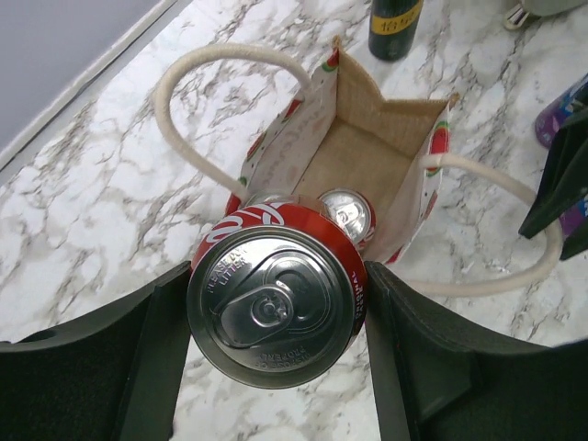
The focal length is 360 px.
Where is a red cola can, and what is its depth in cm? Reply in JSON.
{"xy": [277, 289], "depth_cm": 11.1}
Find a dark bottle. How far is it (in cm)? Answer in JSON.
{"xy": [395, 17], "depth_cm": 38.4}
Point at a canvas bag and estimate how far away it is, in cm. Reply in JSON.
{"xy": [342, 137], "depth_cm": 45.7}
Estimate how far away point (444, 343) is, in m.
0.07
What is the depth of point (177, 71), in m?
0.23
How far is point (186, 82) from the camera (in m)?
0.50
